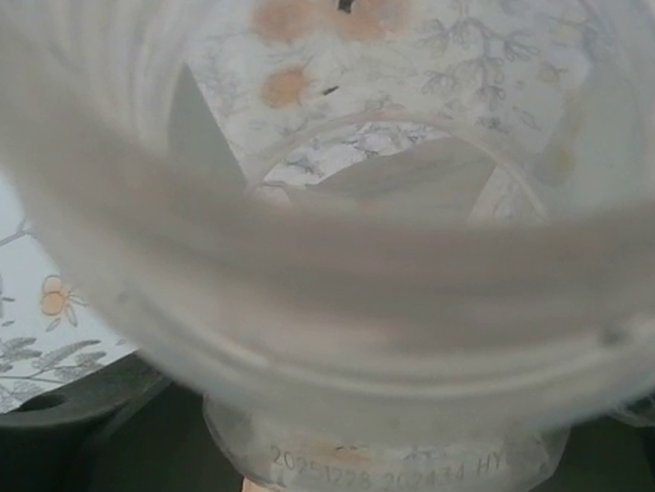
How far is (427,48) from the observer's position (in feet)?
0.832

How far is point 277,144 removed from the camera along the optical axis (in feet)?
0.842

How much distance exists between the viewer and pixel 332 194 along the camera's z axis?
24.3 centimetres

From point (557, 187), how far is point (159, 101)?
0.597 feet

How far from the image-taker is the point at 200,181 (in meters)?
0.253

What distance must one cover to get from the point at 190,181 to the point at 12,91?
10.5cm

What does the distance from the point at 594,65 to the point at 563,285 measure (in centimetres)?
9.7

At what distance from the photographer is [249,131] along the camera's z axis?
26.1 cm

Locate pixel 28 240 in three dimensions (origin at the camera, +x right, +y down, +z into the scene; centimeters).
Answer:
(-13.2, -0.3, 27.0)

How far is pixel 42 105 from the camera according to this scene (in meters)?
0.276

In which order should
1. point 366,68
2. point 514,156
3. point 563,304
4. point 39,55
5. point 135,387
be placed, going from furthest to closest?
point 39,55, point 366,68, point 514,156, point 563,304, point 135,387

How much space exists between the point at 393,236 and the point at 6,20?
8.54 inches

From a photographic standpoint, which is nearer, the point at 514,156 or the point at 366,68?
the point at 514,156

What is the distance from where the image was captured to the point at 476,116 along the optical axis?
0.240 m

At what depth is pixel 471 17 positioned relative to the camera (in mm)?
253

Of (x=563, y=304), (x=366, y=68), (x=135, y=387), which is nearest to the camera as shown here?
(x=135, y=387)

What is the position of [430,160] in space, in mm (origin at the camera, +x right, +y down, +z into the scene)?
(43, -35, 238)

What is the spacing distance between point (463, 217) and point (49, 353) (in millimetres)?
179

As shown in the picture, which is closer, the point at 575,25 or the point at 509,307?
the point at 509,307

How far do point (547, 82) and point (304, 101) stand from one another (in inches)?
4.17

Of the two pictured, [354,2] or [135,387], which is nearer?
[135,387]

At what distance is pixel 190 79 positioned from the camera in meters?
0.275

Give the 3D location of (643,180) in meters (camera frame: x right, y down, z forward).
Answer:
(0.126, -0.026, 0.220)
